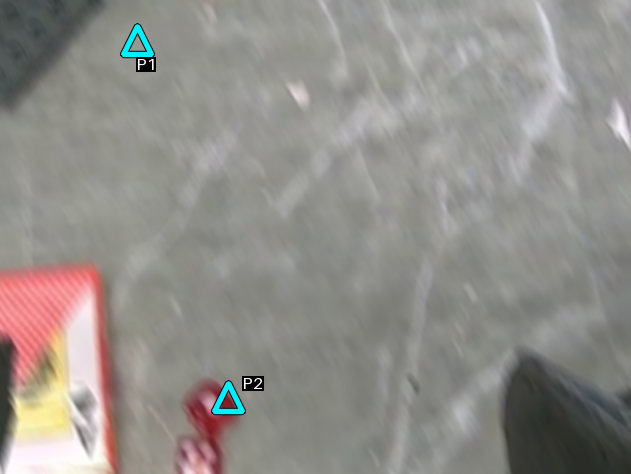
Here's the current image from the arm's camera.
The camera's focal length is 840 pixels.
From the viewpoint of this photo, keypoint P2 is 37 centimetres away.
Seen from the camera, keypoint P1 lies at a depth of 45 centimetres.
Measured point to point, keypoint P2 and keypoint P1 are 20 centimetres apart.
